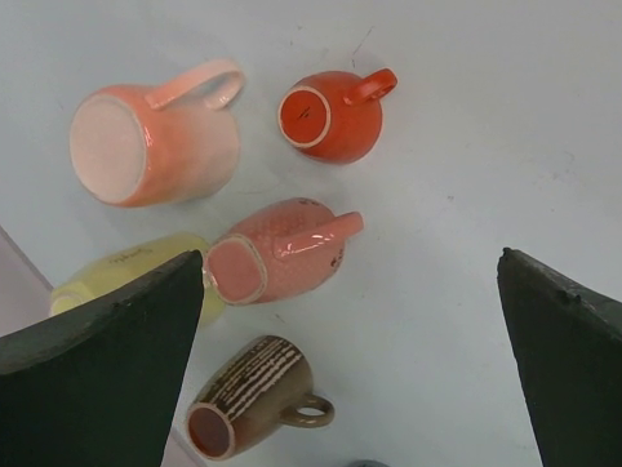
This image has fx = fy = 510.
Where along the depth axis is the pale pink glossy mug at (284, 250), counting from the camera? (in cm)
30.6 cm

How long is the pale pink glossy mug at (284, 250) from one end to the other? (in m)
0.104 m

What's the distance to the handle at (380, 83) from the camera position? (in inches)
12.6 in

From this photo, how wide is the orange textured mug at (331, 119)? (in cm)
6.8 cm

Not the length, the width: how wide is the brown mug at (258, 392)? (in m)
0.061 m

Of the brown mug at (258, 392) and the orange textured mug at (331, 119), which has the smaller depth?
the orange textured mug

